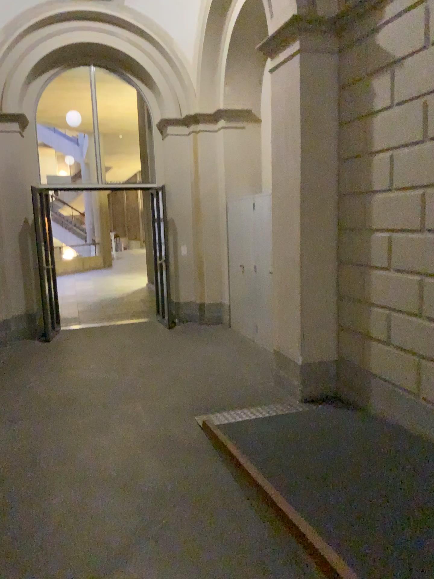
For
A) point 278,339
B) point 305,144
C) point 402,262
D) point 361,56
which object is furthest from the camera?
point 278,339

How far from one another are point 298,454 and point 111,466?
1.22 metres

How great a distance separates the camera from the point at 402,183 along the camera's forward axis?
3232mm

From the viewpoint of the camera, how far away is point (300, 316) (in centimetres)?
421

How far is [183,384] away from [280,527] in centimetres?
235

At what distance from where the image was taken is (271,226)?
164 inches

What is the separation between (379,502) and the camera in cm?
240

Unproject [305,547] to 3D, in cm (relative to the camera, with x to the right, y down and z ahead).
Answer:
(38, 112, 204)

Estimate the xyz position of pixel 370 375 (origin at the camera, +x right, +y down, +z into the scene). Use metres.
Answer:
(1.21, 0.72, 3.77)

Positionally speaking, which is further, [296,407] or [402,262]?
[296,407]

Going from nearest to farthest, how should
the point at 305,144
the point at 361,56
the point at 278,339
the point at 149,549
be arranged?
1. the point at 149,549
2. the point at 361,56
3. the point at 305,144
4. the point at 278,339

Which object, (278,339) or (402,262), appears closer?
(402,262)

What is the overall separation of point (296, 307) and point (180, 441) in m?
1.52

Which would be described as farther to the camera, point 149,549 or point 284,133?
point 284,133

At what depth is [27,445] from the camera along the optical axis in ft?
11.4

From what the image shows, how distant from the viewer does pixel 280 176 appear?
4051mm

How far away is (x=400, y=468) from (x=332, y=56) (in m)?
3.11

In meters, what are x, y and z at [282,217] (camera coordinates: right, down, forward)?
(0.57, -0.56, 4.10)

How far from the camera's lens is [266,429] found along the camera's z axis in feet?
11.3

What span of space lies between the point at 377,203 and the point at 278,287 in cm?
116

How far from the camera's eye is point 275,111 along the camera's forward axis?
4.04m

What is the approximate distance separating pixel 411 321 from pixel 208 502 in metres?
1.79

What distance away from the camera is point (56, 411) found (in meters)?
4.06
